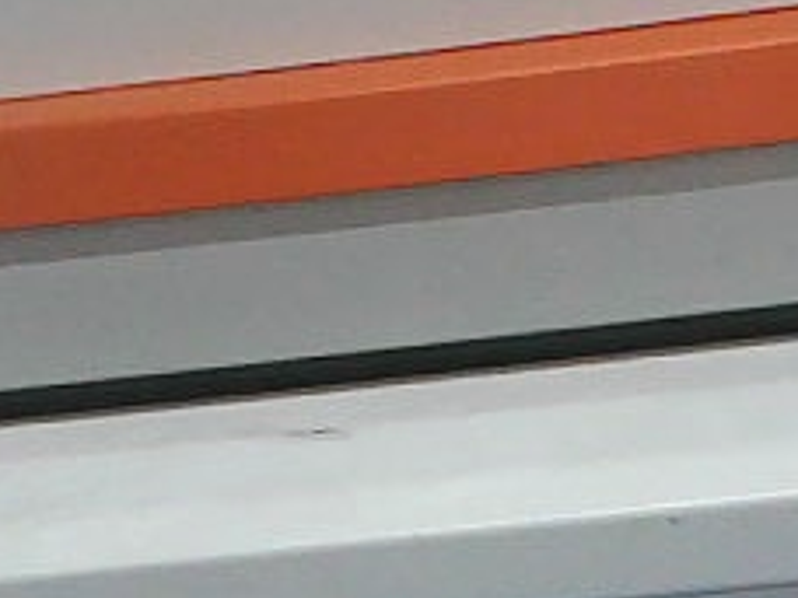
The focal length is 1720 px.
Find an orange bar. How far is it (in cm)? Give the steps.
Pixel: (390, 113)
Opposite edges: (381, 58), (396, 187)
Size in pixels = √((396 - 381)² + (187 - 58)²) = 130 px
Physical size ≈ 2.7 cm
Distance from the camera = focal length · physical size / size in pixels = 1720 · 2.7 / 130 = 35.7 cm
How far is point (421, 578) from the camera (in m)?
0.347
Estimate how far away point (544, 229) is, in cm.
37.2
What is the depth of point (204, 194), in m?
0.353
